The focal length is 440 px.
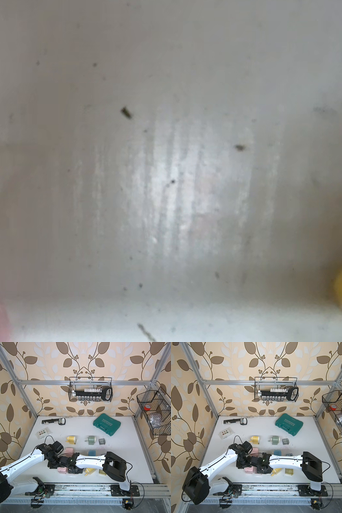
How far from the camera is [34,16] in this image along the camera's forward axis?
0.089 m

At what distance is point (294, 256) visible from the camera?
12.7 cm

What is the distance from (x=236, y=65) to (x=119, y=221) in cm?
4.2

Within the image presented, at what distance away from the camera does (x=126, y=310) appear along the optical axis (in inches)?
4.75

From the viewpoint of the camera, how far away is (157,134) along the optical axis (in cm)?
10.6

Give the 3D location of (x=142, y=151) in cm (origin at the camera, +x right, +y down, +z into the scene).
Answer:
(-0.7, -0.4, 10.7)

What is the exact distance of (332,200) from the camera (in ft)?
0.406

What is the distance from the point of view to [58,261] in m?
0.110

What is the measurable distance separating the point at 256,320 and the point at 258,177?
38 mm

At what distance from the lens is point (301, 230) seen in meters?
0.125

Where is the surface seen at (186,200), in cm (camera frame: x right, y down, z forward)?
(0.2, 0.7, 11.4)

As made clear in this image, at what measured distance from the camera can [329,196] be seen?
123 millimetres

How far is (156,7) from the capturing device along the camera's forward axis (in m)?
0.097

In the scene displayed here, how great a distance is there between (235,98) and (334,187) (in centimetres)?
3.2

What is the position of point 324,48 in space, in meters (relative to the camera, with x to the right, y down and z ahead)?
(0.029, -0.024, 0.110)

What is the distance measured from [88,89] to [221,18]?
30 mm

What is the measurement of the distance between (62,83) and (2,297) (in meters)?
0.055

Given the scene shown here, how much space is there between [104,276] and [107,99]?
0.044 metres
